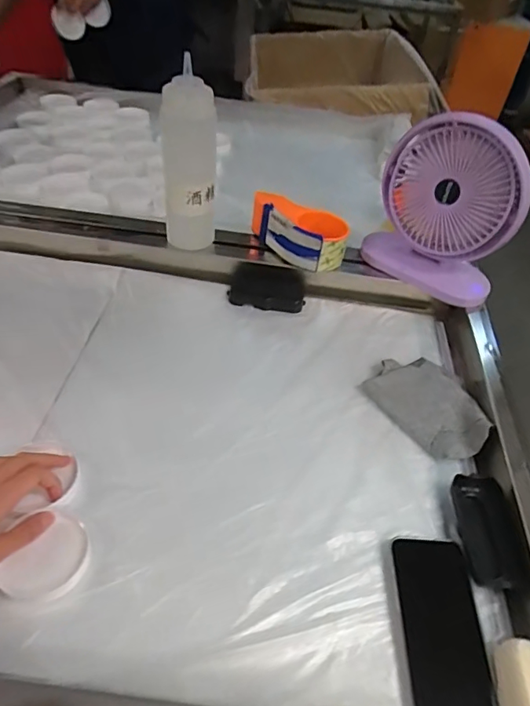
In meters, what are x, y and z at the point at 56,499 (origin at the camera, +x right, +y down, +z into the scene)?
(-0.195, 0.137, 0.480)

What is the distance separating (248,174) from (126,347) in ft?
1.84

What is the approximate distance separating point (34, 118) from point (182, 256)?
0.60m

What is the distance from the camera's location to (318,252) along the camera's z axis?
2.323 feet

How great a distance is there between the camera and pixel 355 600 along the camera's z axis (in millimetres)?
450

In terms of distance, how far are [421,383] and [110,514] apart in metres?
0.39

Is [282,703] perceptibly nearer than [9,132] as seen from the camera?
Yes

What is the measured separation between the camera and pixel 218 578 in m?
0.46

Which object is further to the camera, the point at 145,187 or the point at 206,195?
the point at 145,187

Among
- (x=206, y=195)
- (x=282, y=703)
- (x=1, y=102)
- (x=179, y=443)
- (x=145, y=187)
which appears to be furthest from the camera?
(x=1, y=102)

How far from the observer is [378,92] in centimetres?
126.5

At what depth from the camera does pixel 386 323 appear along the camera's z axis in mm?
726

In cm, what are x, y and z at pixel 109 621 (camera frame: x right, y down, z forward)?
(-12.8, 22.2, 42.4)

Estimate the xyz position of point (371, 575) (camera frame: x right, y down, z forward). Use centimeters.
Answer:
(9.8, 20.5, 46.7)

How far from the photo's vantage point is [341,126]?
1191 mm

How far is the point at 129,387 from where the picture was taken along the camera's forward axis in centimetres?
60.9

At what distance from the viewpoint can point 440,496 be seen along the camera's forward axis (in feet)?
1.74

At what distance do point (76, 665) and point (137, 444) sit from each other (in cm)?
21.1

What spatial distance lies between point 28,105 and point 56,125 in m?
0.16

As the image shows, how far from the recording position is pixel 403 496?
1.726 feet

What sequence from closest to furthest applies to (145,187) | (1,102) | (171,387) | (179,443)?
(179,443), (171,387), (145,187), (1,102)

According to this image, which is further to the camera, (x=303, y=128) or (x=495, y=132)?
(x=303, y=128)

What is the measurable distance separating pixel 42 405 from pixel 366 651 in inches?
16.40
